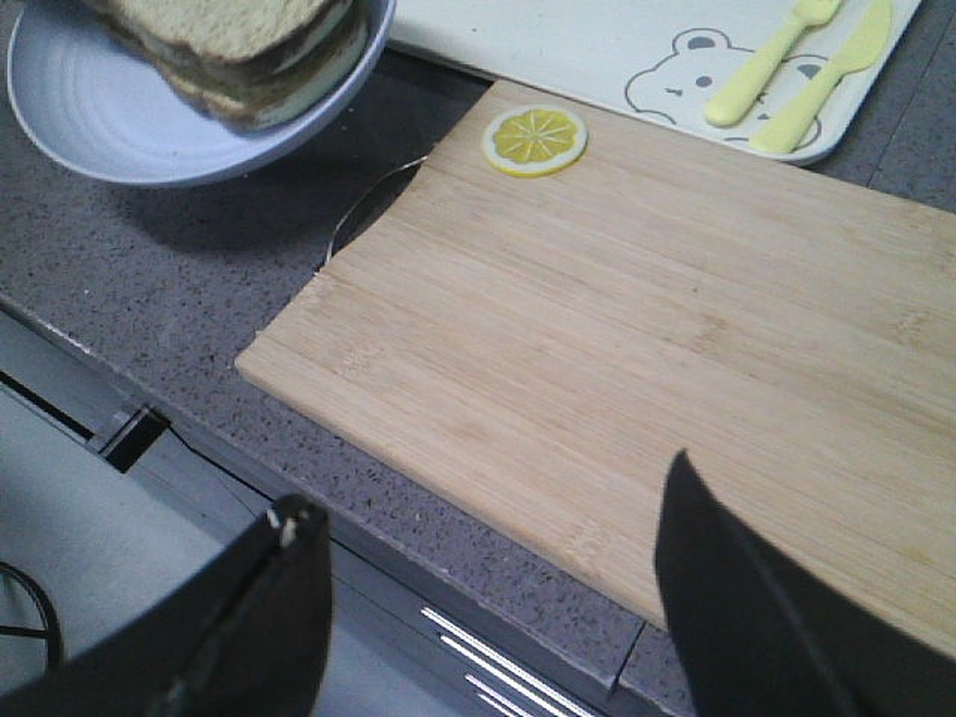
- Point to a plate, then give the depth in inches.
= x=105, y=121, 17 inches
